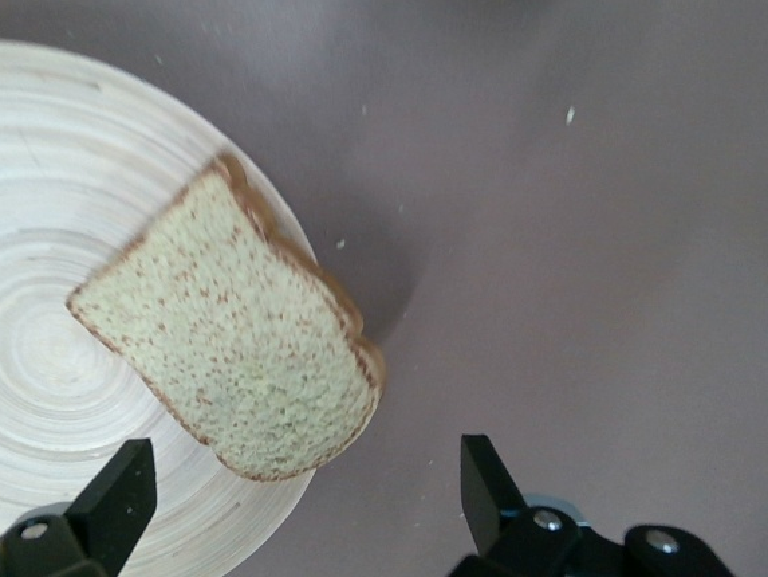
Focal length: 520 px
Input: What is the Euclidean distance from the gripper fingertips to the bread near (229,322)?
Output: 9.1 centimeters, roughly.
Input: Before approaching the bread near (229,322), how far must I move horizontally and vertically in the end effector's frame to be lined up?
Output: It's 4.0 centimeters left and 2.1 centimeters up.
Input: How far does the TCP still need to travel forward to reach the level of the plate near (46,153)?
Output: About 9.5 centimeters along the axis.
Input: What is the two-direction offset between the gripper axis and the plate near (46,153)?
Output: Move 13.0 centimeters left and 9.9 centimeters up.
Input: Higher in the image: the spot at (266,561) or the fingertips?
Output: The fingertips are higher in the image.
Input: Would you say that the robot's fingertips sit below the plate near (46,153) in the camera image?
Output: Yes.
